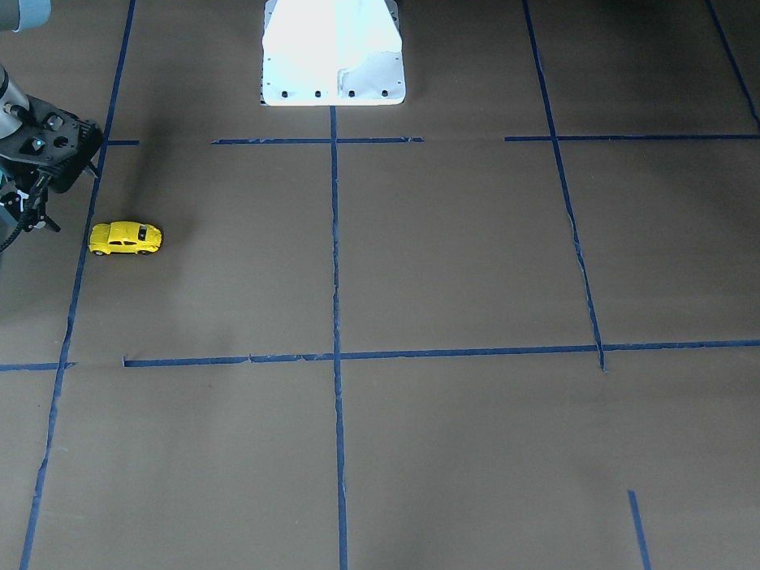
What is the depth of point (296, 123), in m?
1.008
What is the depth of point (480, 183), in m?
0.971
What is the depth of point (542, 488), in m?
0.768
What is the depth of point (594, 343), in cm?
86.0
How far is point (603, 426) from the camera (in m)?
0.809
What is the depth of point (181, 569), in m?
0.711
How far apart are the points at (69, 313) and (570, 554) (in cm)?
78.6
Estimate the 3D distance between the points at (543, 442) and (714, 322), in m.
0.349
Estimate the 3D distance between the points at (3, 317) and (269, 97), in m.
0.559
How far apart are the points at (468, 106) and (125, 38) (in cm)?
66.3
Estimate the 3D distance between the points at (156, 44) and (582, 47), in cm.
82.9
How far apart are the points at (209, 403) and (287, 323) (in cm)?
16.0
